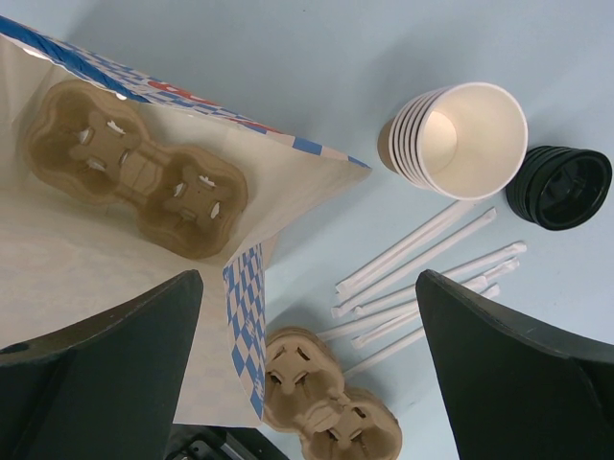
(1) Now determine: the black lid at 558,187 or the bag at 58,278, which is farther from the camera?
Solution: That's the black lid.
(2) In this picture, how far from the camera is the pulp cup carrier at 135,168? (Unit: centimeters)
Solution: It's roughly 36.8 cm from the lens.
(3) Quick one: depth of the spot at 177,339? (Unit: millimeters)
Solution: 121 mm.
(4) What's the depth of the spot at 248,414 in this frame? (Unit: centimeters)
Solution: That's 17.4 cm.
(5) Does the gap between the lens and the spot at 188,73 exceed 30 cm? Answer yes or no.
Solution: Yes
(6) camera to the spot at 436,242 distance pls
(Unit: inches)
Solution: Estimated at 18.2 in.
